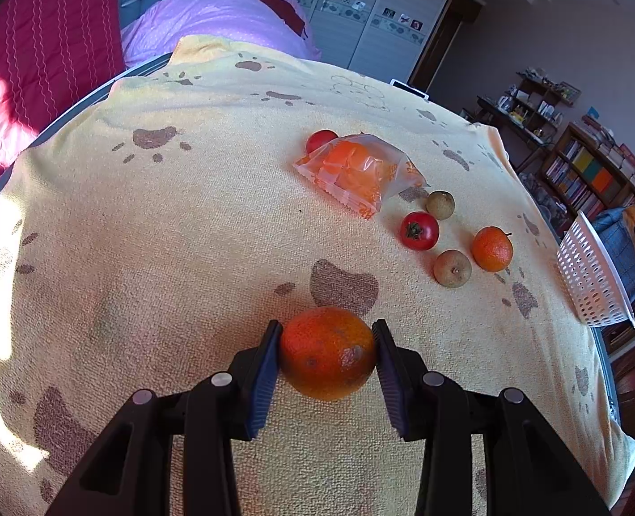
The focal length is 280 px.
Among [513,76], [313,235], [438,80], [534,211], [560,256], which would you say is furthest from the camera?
[438,80]

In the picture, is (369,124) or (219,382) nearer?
(219,382)

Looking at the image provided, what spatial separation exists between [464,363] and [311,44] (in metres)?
2.138

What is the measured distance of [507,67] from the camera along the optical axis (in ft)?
7.518

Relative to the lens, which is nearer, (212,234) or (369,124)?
(212,234)

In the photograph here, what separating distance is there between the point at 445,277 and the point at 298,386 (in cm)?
12.4

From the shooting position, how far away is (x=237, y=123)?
0.225 metres

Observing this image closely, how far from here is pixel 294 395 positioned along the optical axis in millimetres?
110

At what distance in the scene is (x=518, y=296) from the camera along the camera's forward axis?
0.207 meters

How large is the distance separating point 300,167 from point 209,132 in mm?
96

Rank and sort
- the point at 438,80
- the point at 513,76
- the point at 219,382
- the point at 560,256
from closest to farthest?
1. the point at 219,382
2. the point at 560,256
3. the point at 513,76
4. the point at 438,80

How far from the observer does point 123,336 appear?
100 mm

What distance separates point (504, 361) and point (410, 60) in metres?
3.952

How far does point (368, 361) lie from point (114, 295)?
0.123 metres

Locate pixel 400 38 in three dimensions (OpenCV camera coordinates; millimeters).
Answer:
(1046, -2854, 2615)

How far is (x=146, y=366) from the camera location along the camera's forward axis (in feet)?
0.315

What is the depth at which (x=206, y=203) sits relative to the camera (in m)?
0.164

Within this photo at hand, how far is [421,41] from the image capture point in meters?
2.590

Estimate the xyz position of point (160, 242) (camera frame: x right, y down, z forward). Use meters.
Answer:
(-0.088, -0.009, 0.137)

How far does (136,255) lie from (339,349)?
0.381 feet

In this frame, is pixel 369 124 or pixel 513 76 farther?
pixel 513 76

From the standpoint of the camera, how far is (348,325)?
0.337 feet

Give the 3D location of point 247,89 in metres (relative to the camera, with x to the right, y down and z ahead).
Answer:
(-0.086, -0.203, 0.280)
